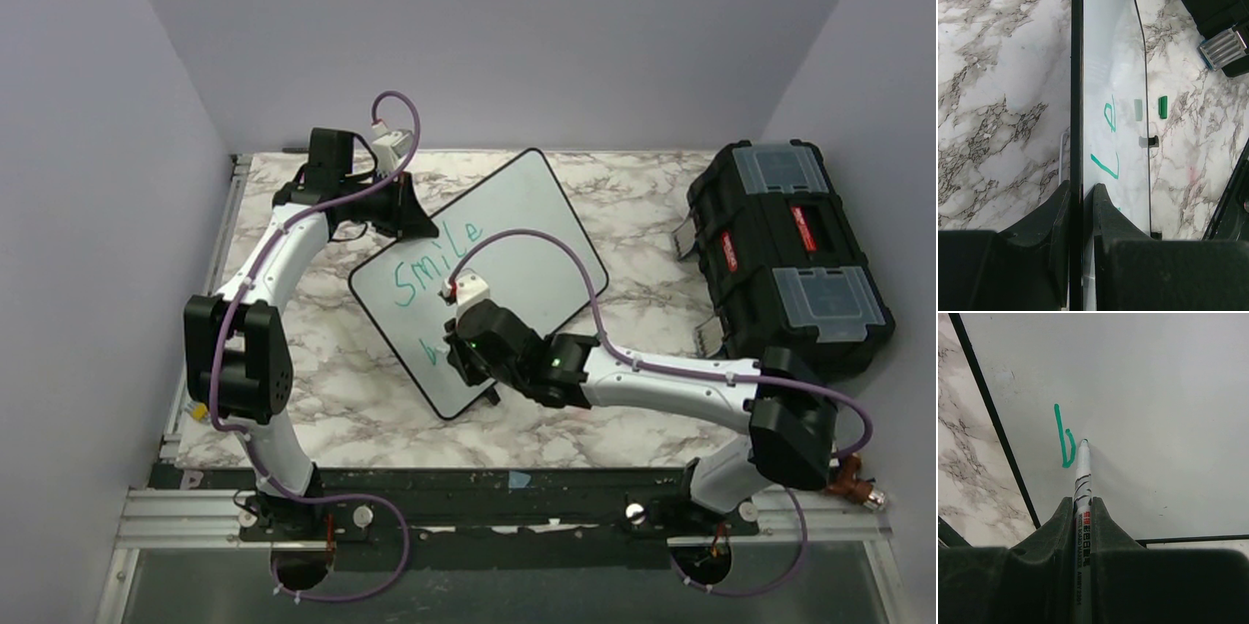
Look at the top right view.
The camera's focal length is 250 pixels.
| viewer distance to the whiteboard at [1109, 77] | 18.9 cm |
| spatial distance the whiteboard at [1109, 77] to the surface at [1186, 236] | 37.9 cm |
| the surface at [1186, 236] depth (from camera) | 46.4 cm |
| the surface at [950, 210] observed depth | 27.5 cm |
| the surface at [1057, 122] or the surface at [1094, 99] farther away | The surface at [1057, 122] |
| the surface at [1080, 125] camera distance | 13.0 cm |
